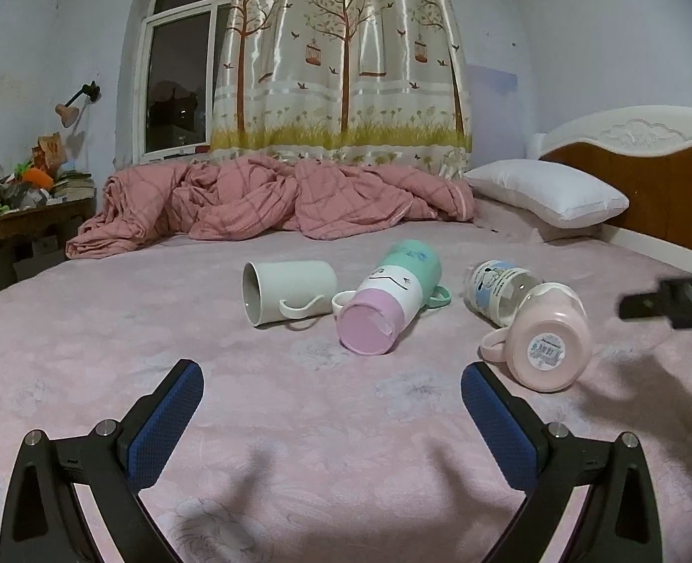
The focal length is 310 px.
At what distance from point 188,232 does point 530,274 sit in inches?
43.08

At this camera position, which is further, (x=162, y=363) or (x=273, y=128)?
(x=273, y=128)

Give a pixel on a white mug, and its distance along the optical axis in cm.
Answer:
(289, 292), 36.5 cm

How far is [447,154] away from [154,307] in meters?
1.302

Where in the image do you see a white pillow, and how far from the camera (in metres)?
[548, 193], 0.771 metres

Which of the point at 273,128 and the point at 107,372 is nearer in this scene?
the point at 107,372

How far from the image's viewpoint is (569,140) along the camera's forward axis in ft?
3.358

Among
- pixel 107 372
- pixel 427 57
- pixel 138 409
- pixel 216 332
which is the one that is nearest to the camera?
pixel 138 409

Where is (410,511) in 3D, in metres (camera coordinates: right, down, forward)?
(0.037, 0.126, 0.131)

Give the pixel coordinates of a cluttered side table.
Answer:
[8,210]

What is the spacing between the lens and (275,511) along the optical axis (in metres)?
0.129

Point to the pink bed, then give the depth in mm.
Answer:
(82, 365), 242 mm

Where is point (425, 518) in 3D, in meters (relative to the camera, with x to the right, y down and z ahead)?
(0.045, 0.128, 0.125)

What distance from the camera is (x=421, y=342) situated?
335 millimetres

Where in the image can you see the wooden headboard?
[650,190]

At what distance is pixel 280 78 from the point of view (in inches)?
43.74

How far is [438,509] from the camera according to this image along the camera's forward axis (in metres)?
0.130

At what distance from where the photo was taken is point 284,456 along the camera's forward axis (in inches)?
6.89

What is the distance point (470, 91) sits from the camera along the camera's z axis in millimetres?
1243

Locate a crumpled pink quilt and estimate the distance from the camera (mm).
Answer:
[272,200], 991 mm

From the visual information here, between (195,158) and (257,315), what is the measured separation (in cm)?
125.1

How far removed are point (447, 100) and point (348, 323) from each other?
1.279 m

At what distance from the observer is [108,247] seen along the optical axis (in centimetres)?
76.5
